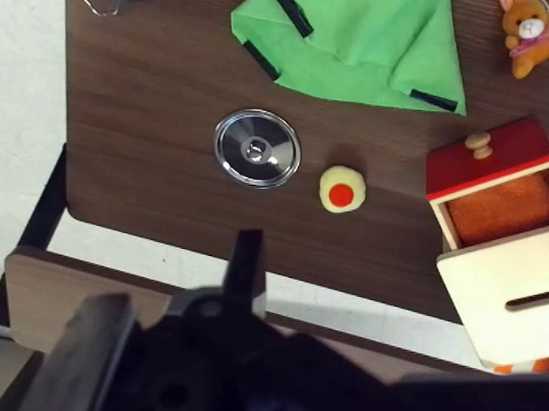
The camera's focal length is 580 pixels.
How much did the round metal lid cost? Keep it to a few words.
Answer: Can't tell from the photo
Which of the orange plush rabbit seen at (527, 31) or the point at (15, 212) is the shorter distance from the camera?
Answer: The orange plush rabbit seen at (527, 31)
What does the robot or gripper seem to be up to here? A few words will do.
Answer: Perhaps handling objects on a table
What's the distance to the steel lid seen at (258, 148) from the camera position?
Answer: 24.8 in
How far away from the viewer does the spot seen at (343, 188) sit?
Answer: 24.1 in
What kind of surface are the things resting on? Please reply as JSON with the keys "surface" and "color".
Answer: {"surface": "wood-look tabletop", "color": "dark brown"}
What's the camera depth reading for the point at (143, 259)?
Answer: 73.6 in
